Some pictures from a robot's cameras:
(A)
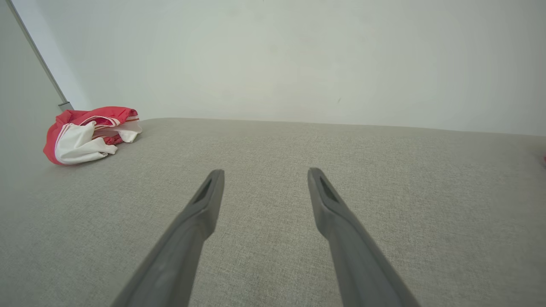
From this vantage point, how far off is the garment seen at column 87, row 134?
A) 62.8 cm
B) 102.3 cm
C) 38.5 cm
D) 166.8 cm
C
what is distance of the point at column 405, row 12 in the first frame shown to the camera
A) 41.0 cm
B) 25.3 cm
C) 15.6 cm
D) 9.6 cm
A
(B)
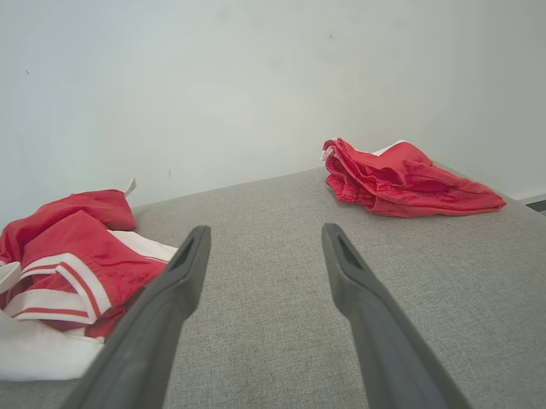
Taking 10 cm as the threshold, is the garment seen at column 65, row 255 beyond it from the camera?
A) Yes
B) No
A
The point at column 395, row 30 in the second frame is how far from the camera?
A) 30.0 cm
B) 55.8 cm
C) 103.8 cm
B
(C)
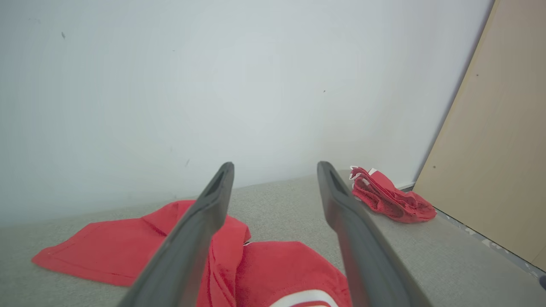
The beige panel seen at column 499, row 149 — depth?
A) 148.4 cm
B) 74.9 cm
B
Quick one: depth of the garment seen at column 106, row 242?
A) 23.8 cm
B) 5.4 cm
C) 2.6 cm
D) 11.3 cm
A
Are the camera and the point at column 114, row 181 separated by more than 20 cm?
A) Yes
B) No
A
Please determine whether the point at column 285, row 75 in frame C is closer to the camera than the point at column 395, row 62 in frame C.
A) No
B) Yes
B
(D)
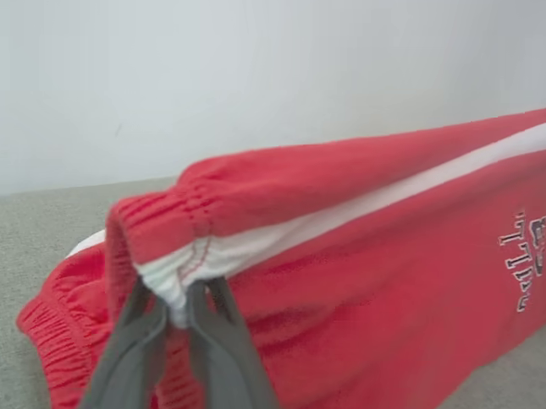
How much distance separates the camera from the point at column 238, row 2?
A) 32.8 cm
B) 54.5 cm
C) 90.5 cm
B
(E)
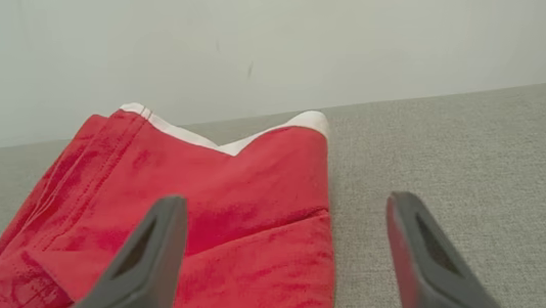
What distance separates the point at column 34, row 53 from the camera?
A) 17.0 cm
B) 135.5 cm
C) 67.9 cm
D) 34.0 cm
C
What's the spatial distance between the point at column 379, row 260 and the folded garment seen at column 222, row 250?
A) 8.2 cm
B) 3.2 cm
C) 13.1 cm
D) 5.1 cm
A
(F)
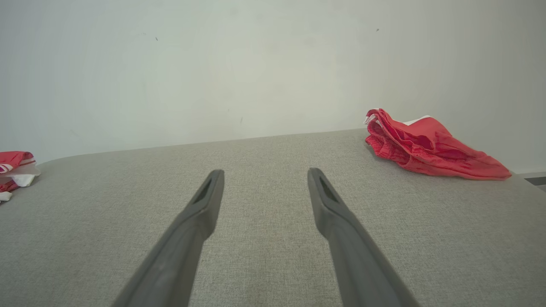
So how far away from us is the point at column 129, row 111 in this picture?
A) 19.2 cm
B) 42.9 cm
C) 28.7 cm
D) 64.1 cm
D
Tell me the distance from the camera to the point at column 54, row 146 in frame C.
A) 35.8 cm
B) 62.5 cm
A
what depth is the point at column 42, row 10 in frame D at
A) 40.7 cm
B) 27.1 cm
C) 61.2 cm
A
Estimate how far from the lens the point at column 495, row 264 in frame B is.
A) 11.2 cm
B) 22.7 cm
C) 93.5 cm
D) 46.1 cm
B
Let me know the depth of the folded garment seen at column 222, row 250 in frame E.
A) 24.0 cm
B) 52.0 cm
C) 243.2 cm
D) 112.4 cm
A
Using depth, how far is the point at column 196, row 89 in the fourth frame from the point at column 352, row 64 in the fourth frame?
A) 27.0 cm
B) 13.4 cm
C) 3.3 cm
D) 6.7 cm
A
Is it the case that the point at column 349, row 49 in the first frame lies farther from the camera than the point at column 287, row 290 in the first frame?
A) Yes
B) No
A
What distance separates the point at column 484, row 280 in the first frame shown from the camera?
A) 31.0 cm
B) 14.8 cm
B
